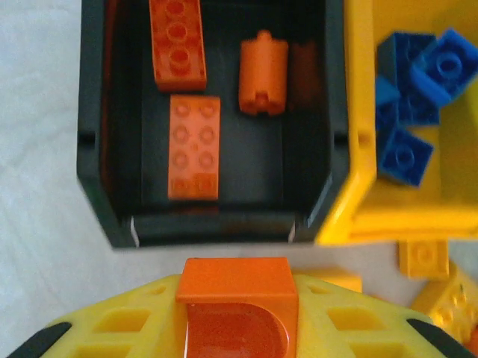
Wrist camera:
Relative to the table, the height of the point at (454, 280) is 1.8 centimeters.
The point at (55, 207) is 0.0 centimeters above the table.
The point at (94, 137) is 7.8 centimeters above the table.
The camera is 20.6 centimeters above the table.
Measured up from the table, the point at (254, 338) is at 12.7 centimeters.
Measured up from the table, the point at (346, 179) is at 7.5 centimeters.
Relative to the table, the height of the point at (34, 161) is 0.0 centimeters.
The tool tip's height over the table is 11.2 centimeters.
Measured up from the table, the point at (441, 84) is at 4.6 centimeters.
